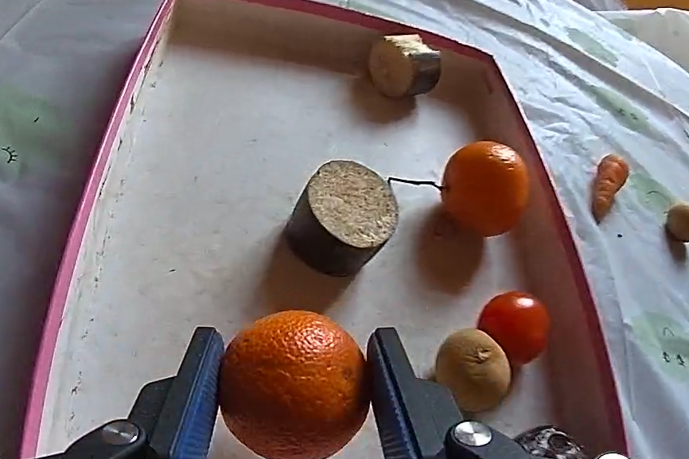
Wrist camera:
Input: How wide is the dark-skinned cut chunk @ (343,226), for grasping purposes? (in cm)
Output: 3.3
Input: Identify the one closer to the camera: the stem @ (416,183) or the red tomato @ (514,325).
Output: red tomato
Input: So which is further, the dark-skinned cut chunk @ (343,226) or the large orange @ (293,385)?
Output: dark-skinned cut chunk
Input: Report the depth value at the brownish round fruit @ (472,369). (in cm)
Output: 14.4
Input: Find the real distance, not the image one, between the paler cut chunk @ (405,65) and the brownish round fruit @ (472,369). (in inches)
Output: 6.0
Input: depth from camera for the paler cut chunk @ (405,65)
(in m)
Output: 0.234
